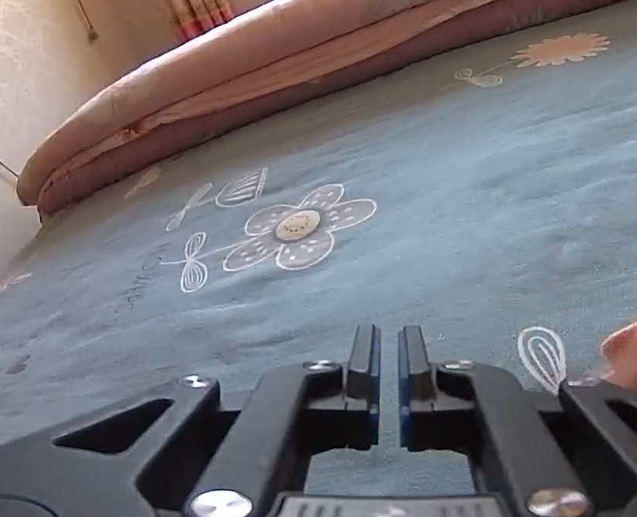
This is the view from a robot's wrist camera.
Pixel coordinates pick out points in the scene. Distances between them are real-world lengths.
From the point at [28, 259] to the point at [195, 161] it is 0.39 meters.
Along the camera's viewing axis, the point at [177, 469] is 0.08 meters out.
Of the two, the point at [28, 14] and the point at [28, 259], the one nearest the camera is the point at [28, 259].
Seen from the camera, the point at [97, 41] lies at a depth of 2.38 meters.
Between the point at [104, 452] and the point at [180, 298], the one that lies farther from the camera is the point at [180, 298].
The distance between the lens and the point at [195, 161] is 1.03 meters.
